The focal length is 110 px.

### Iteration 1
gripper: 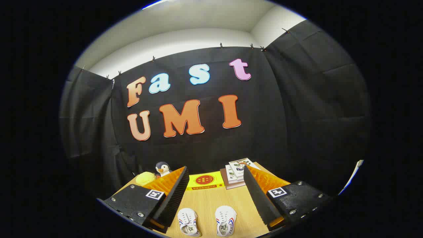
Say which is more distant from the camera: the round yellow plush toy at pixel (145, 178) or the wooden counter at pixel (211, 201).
the round yellow plush toy

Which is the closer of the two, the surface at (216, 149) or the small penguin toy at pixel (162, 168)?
the small penguin toy at pixel (162, 168)


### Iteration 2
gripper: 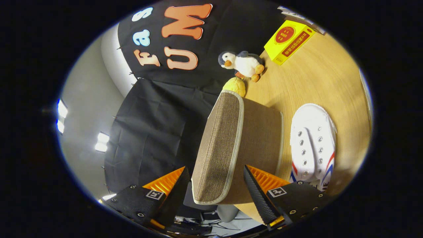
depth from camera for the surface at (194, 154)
102.5 cm


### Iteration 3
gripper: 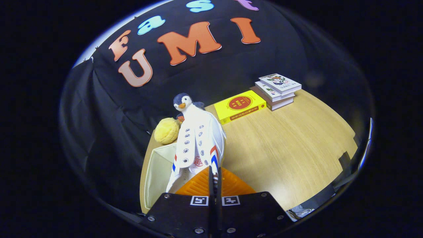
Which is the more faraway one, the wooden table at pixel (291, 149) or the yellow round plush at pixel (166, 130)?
the yellow round plush

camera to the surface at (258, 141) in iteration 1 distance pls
90.4 cm

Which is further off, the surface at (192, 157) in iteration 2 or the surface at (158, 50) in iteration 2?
the surface at (192, 157) in iteration 2

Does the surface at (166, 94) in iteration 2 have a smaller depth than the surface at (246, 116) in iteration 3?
no

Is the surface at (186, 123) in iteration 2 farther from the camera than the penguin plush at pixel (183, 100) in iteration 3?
yes

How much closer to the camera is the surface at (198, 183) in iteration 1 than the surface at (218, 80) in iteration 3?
12.1 cm

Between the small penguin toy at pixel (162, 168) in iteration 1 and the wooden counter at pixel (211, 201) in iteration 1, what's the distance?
39.8 cm

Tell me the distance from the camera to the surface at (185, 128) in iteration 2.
108.7 cm

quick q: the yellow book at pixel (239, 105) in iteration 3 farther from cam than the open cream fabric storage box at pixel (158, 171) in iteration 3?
yes

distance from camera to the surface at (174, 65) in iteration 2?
80.8 cm

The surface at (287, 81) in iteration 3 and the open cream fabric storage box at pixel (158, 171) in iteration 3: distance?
81.7 cm

